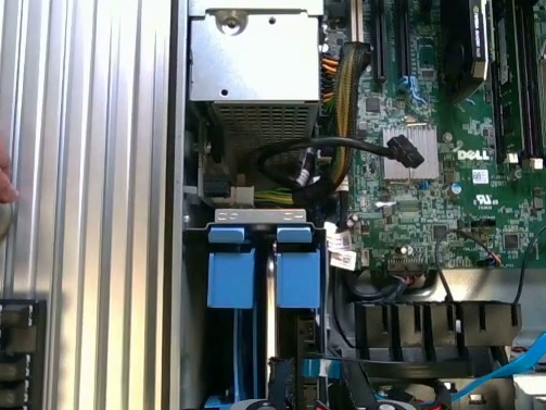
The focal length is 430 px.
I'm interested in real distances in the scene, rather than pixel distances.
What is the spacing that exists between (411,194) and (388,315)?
12.3 centimetres

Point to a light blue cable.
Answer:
(544,349)

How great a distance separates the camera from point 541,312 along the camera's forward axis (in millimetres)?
348

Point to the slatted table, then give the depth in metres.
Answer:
(76, 110), 0.386 metres

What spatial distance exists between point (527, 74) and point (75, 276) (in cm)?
42.0

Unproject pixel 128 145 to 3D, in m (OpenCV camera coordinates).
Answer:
(-0.128, -0.053, 0.382)

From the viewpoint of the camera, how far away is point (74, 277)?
36.6 centimetres

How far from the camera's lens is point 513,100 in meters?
0.332

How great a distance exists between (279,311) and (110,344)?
21.6cm

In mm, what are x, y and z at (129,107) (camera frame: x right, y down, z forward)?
(-128, -88, 387)

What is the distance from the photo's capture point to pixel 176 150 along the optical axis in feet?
0.656

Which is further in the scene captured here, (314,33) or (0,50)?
(0,50)

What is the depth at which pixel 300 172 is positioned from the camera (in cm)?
35.3

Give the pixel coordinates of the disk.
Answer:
[310, 368]

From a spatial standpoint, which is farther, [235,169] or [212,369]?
[235,169]

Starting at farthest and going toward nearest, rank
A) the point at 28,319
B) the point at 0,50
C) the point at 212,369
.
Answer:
the point at 0,50
the point at 28,319
the point at 212,369

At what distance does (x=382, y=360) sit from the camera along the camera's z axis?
26.0 centimetres

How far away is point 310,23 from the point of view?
0.694 feet

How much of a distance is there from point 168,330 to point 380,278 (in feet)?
0.665

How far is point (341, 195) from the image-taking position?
0.973 feet
